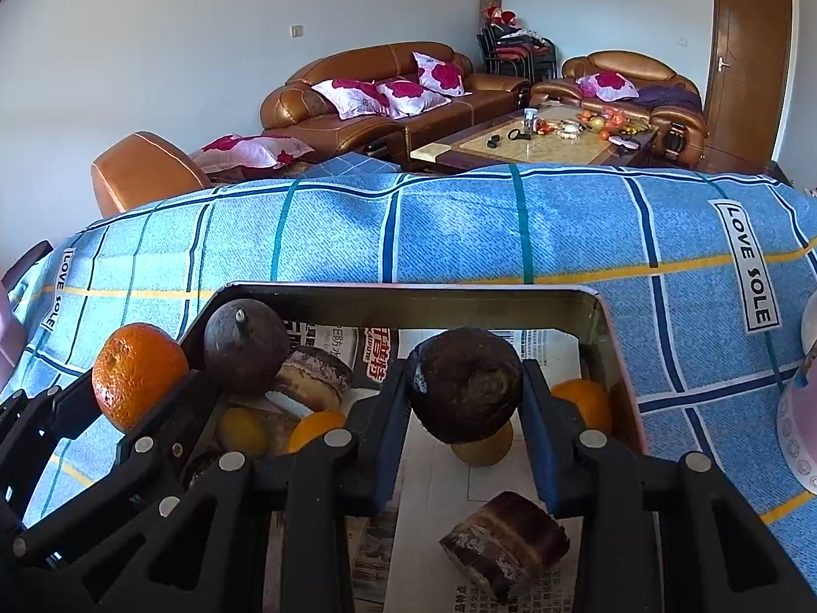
Prompt: Is the dark brown round fruit more than 50mm in width?
Response: No

Prompt: Camera-wise, the blue checked cloth or the dark brown round fruit, which is closer? Tell me briefly.
Response: The dark brown round fruit.

Prompt: the depth at the metal tray? Tell me briefly.
Response: Roughly 156mm from the viewpoint.

